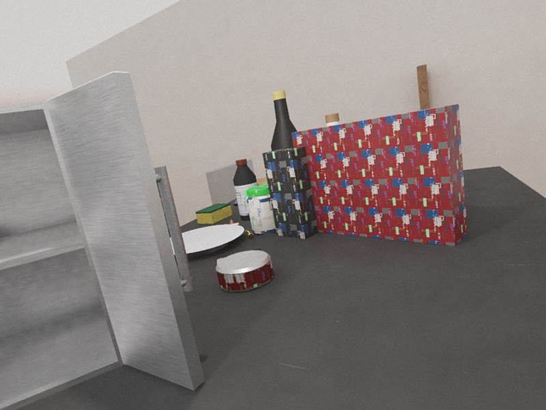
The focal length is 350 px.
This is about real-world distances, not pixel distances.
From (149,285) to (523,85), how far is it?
277.9 cm

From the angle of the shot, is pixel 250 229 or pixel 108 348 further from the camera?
pixel 250 229

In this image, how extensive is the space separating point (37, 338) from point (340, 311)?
0.394m

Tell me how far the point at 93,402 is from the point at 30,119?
0.291 m

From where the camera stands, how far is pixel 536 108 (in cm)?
228.1

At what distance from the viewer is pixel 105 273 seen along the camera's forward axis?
34.4 centimetres

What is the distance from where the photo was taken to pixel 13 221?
0.464 m

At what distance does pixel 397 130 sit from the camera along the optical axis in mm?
543

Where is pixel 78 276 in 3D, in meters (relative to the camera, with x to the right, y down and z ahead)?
(-0.282, 0.103, 0.505)

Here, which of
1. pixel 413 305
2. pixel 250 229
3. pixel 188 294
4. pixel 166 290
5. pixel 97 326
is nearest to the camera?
pixel 166 290

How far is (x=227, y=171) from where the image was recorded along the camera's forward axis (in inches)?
81.90

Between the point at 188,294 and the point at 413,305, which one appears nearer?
the point at 413,305

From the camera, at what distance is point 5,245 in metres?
0.397

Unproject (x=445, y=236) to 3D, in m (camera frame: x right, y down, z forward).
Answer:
(0.264, 0.049, 0.534)

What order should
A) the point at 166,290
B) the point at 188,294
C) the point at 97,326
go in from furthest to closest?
the point at 188,294 > the point at 97,326 > the point at 166,290

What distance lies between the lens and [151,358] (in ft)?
1.112

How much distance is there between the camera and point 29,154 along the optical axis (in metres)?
0.464

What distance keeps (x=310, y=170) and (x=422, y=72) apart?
81.62 inches

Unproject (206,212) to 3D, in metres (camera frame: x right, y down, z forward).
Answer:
(-0.183, 0.020, 0.959)

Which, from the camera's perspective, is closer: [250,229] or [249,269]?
[249,269]

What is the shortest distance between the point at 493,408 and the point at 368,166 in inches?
16.07

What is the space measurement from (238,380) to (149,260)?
137mm

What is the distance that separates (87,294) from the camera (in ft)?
1.683
